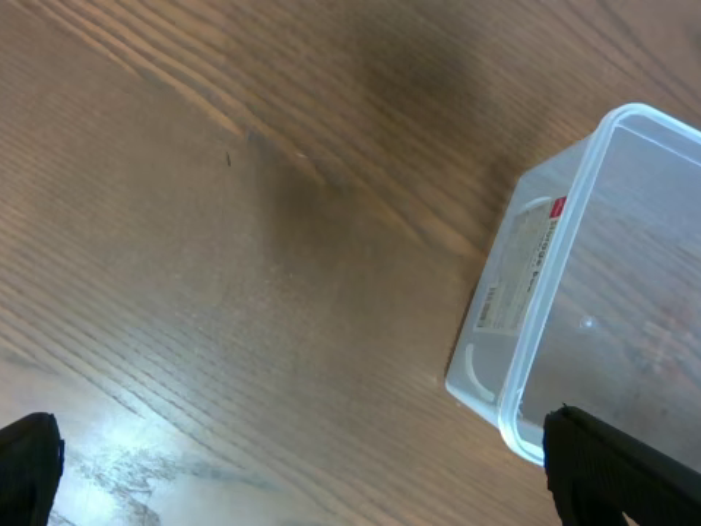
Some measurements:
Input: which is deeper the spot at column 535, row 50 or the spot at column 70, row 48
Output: The spot at column 535, row 50
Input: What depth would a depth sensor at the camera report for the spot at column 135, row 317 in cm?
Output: 28.2 cm
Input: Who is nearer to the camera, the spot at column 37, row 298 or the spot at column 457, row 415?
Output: The spot at column 37, row 298
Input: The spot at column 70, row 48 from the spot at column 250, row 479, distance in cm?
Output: 29.2 cm
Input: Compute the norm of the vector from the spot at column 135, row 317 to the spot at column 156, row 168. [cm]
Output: 9.4 cm
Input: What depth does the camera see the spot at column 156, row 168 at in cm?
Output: 29.1 cm
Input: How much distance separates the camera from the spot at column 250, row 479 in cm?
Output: 29.0 cm
